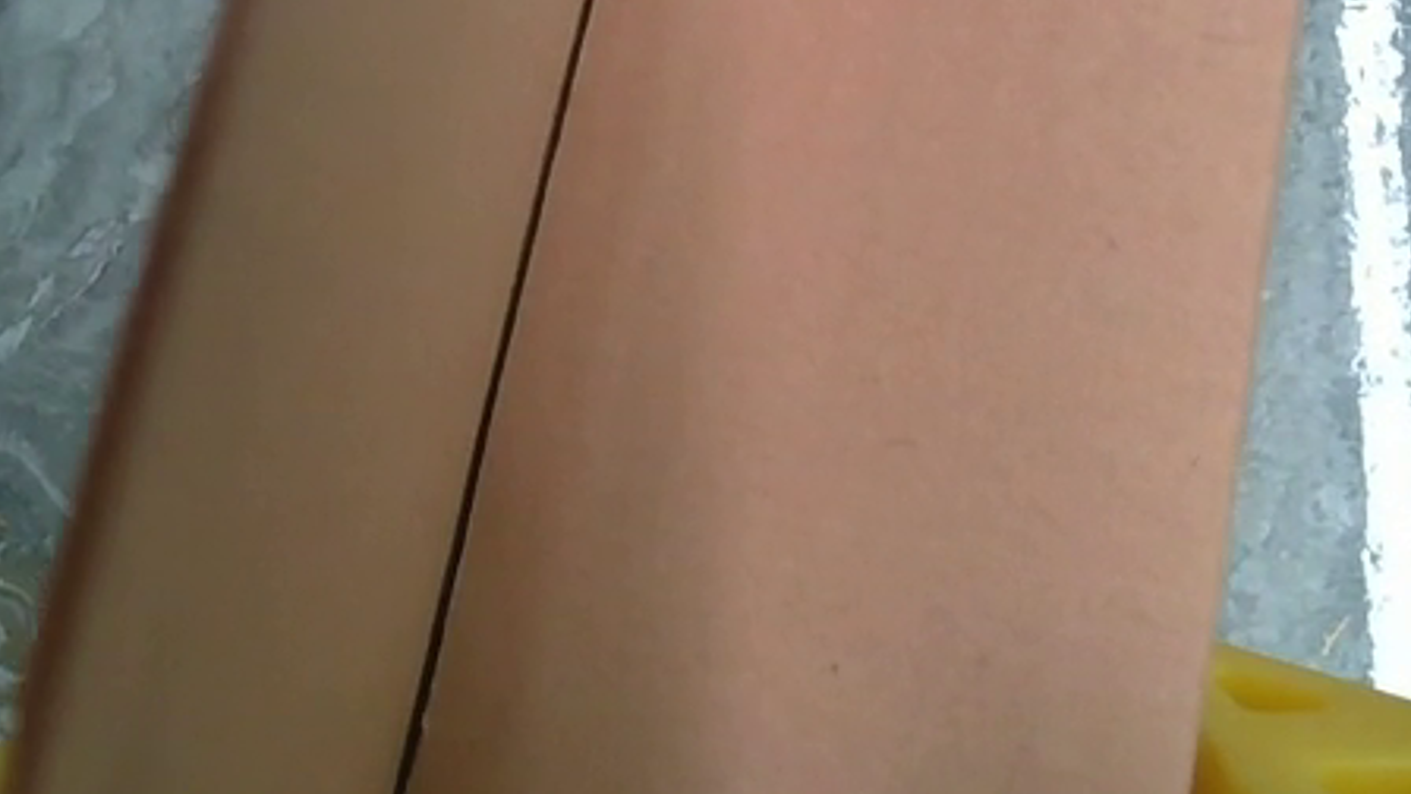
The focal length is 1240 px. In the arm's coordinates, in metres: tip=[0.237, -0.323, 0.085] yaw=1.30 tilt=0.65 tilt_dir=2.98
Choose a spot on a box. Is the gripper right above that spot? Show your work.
Box: at (902, 269)
Spot straight below the gripper: (776, 703)
Offset right in the image ≈ 0.010 m
Offset up in the image ≈ 0.028 m
Image right, in the arm's axes = (cos(yaw), sin(yaw)) = (cos(1.30), sin(1.30)) = (0.267, 0.964)
Image up, in the arm's axes = (-sin(yaw), cos(yaw)) = (-0.964, 0.267)
Move = offset right × image right + offset up × image up = 0.010 × (0.267, 0.964) + 0.028 × (-0.964, 0.267) = (-0.024, 0.017) m
Target = tip + move = (0.237, -0.323) + (-0.024, 0.017) = (0.213, -0.306) m
Length of the move = √((-0.024)² + 0.017²) = 0.029 m
Lined up (within 0.02 m)? 0.029 ≥ 0.02, so no
